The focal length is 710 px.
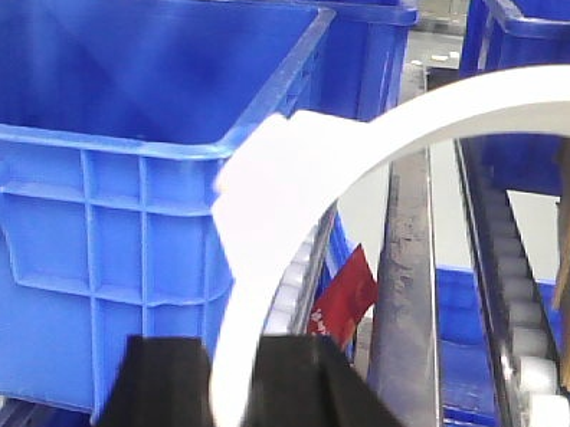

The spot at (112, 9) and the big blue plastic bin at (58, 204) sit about 43.0 centimetres from each other.
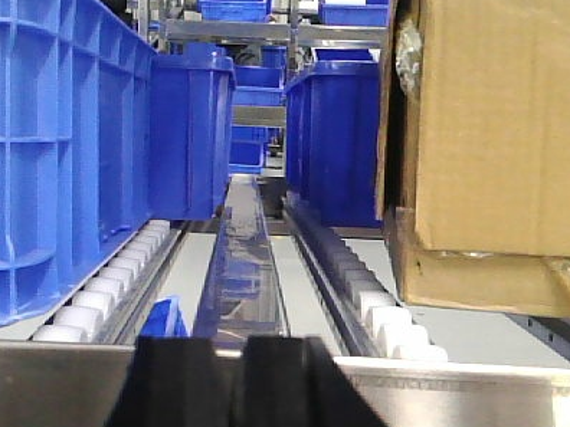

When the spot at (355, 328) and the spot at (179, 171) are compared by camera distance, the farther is the spot at (179, 171).
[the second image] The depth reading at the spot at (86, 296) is 39.7 centimetres.
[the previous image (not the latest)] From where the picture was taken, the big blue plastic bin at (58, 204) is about 31.8 centimetres away.
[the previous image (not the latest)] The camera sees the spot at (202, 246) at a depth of 32.3 centimetres.
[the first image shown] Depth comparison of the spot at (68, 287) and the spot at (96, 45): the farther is the spot at (96, 45).
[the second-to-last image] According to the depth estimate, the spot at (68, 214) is 31.9 centimetres from the camera.
